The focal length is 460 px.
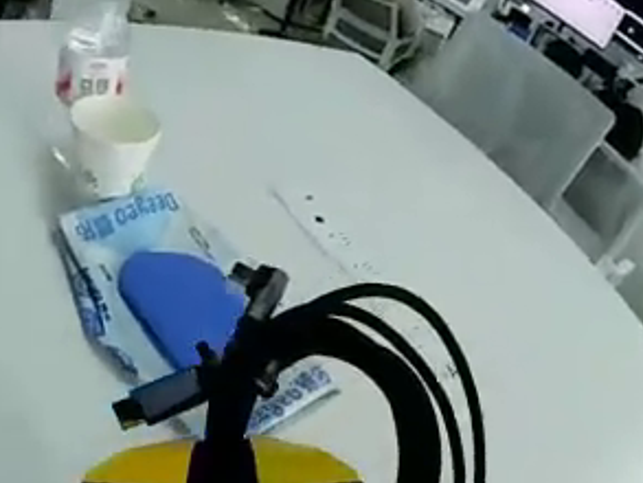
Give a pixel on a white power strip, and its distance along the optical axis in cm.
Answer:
(317,222), 48.9 cm

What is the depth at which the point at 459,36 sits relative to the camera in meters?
1.102

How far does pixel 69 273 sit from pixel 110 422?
0.397ft

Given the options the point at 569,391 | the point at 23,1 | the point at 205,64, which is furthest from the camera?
the point at 23,1

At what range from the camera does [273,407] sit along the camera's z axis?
290mm

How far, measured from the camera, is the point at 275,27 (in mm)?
4109

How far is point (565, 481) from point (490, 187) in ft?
1.852

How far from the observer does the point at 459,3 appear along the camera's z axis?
3.376 m

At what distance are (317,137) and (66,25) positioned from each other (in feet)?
1.427

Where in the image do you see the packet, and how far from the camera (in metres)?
(110, 227), 0.328 metres

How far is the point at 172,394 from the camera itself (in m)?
0.119

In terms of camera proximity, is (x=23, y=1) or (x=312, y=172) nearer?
(x=312, y=172)

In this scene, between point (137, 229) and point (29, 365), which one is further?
point (137, 229)

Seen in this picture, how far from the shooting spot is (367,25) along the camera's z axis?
2753mm

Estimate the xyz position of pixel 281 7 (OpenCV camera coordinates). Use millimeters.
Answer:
(-301, -2339, 4258)

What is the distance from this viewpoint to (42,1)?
169.8 centimetres

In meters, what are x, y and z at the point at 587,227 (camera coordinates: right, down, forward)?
(1.011, -0.047, 1.547)

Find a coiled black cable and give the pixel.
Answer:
(429, 376)

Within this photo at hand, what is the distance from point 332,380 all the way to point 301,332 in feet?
0.689

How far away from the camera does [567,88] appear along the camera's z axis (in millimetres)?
957
